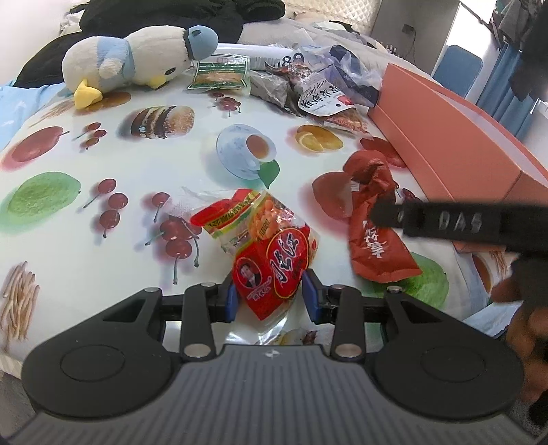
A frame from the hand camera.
**Which one's nearer, point <337, 193> or the fruit-print cloth at <86, 274>? Use a full sentence.**
In the comparison between point <337, 193> and the fruit-print cloth at <86, 274>, the closer to the camera is the fruit-print cloth at <86, 274>.

**Which one's nearer, point <451, 198> or point <87, 296>? Use a full sentence.**
In the comparison between point <451, 198> and point <87, 296>, the closer to the camera is point <87, 296>.

**Which one's nearer, point <96, 224> or the red-and-yellow snack bag at <265, 250>? Use a full sentence.**
In the comparison between point <96, 224> and the red-and-yellow snack bag at <265, 250>, the closer to the camera is the red-and-yellow snack bag at <265, 250>.

**Which one's nearer, point <109, 295> or point <138, 114>? Use a full sentence.**
In the comparison between point <109, 295> and point <138, 114>, the closer to the camera is point <109, 295>.

**Next, the distance between the red-and-yellow snack bag at <265, 250> and point <138, 114>. Use a full sentence.**
The real-world distance between the red-and-yellow snack bag at <265, 250> and point <138, 114> is approximately 28.3 centimeters.

**Find the distance between point <304, 162> and the camera. Tell me briefly.**
The depth of point <304, 162> is 28.2 centimeters.

